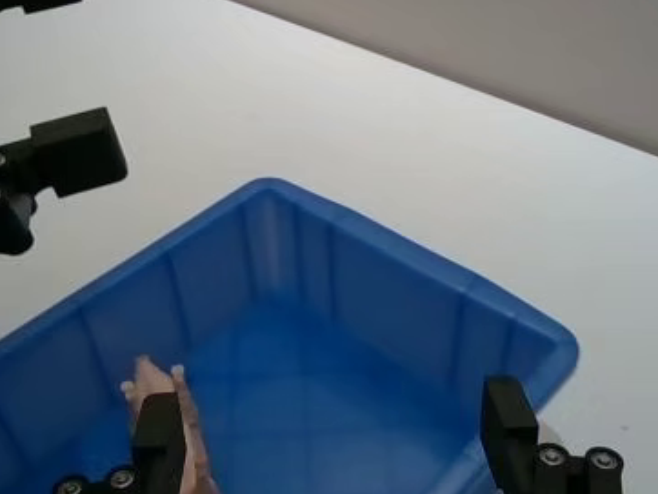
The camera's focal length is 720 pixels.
How far away from the viewer does the surface at 644,109 sit, in cm? Reply in plain English. The distance from the camera to the surface at 644,109 is 48.1 cm.
How much distance lies between the surface at 117,320 and the surface at 588,120, point to point, in cm? Reply in plain English. Between the surface at 117,320 and the surface at 588,120, the distance is 36.1 cm.
depth of the surface at 588,120
(Unit: cm) Reply in plain English. In camera coordinates, the surface at 588,120 has a depth of 51.2 cm.
Work out which of the surface at 549,293 and the surface at 582,24 is closer to the camera. Reply in plain English. The surface at 549,293 and the surface at 582,24 differ in depth, and the closer of them is the surface at 549,293.
what is distance of the surface at 531,202 to the camera
(Unit: cm) Reply in plain English. The z-distance from the camera to the surface at 531,202 is 45.3 cm.
